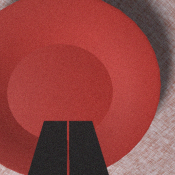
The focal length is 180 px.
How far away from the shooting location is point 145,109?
0.223m

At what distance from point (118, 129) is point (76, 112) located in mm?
58

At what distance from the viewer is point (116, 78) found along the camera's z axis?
0.217 meters

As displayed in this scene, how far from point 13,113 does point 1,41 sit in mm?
88

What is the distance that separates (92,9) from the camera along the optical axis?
17.1 centimetres

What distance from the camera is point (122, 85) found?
22.0 cm

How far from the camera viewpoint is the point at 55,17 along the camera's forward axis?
17.2 cm

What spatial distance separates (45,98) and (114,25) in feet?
0.359

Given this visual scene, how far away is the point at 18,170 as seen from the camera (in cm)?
22.1

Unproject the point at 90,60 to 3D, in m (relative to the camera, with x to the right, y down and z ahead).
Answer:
(0.003, -0.030, 0.206)

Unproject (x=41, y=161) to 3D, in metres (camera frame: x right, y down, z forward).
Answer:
(-0.016, 0.025, 0.060)

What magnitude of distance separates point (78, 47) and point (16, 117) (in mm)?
114

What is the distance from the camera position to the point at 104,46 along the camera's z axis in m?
0.198

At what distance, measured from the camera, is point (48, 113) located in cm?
22.0

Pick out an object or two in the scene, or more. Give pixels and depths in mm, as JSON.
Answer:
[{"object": "plate", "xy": [57, 78], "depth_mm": 206}]
